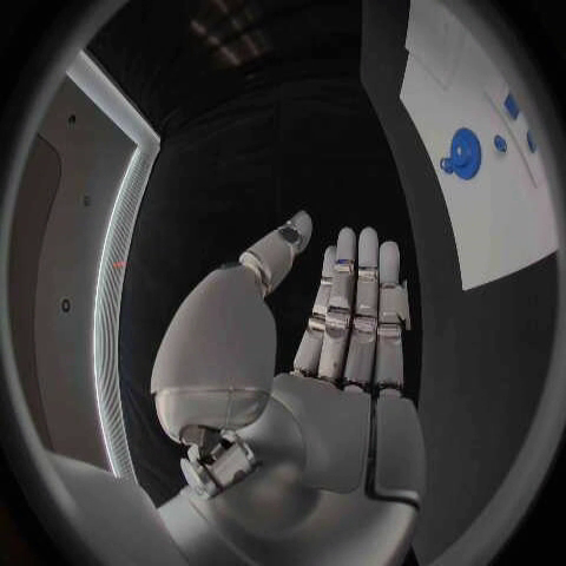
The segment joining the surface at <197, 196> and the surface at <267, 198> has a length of 40.4 centimeters.
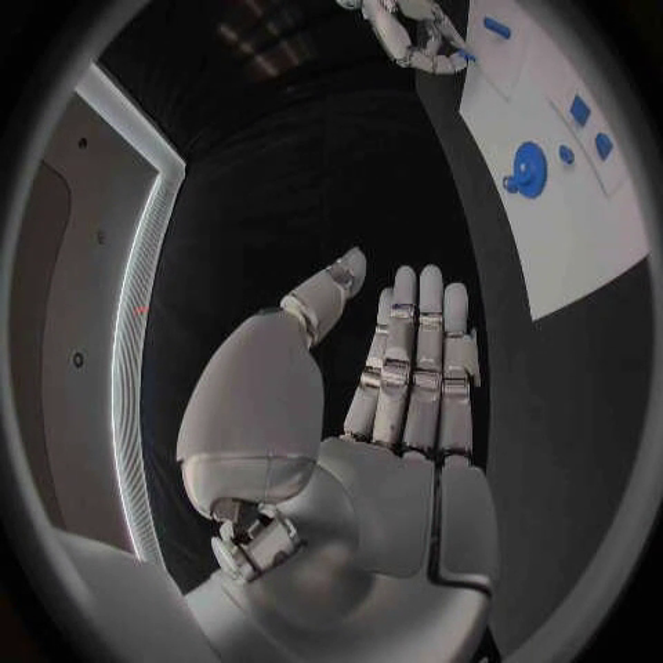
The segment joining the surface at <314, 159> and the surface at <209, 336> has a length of 67.4 centimeters.
